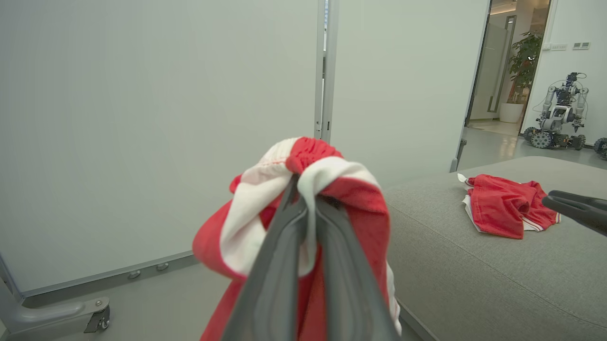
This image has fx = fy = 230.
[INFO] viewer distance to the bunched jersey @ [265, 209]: 99 millimeters
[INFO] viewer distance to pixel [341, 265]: 64 millimeters
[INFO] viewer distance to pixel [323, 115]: 903 millimeters
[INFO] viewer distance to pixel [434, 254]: 496 millimeters
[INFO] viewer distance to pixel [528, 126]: 3268 millimeters
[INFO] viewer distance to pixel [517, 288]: 380 millimeters
